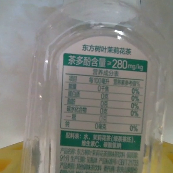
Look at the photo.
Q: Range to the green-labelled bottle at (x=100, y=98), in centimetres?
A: 6.3 centimetres
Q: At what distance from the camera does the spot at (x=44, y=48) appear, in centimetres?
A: 11.2 centimetres
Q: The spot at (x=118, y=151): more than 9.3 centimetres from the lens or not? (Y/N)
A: N
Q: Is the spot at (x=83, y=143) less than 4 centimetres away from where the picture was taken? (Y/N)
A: N
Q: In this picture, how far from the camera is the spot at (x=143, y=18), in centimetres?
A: 11.9 centimetres
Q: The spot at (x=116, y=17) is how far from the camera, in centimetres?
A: 11.6 centimetres
